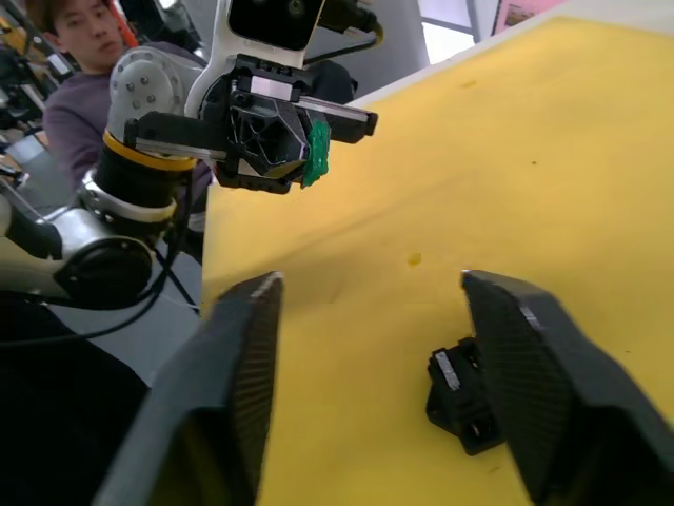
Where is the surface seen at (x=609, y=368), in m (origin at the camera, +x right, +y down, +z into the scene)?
(0.041, 0.018, 0.061)

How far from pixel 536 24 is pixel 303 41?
52.0 centimetres

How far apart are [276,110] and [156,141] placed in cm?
6.0

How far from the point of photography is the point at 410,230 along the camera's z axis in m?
0.335

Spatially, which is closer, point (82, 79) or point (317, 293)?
point (317, 293)

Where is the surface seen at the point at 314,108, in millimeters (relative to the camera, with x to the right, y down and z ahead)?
(-11, -72, 207)

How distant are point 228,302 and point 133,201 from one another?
0.270 meters

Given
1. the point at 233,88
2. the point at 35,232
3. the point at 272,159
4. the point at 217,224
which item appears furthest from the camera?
the point at 217,224

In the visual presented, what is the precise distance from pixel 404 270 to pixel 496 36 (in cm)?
48.3

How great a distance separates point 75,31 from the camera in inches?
33.78

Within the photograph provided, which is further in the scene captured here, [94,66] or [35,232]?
[94,66]

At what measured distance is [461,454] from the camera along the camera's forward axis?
19.8 cm

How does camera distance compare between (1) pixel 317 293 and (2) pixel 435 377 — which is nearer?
(2) pixel 435 377

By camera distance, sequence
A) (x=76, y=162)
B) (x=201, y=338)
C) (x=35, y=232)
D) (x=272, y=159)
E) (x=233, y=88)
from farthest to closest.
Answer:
(x=76, y=162)
(x=35, y=232)
(x=233, y=88)
(x=272, y=159)
(x=201, y=338)

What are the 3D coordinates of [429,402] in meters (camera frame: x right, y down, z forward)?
(0.049, 0.079, 0.217)

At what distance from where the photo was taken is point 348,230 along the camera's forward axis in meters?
0.368

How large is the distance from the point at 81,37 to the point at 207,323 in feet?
3.467

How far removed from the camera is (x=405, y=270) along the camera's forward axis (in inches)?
11.95

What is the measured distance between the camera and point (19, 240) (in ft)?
0.943

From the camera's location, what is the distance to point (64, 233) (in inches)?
12.11

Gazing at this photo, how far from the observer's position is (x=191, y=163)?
312mm

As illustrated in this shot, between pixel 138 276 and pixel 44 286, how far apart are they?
0.064m

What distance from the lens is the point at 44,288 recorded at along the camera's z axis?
12.08 inches
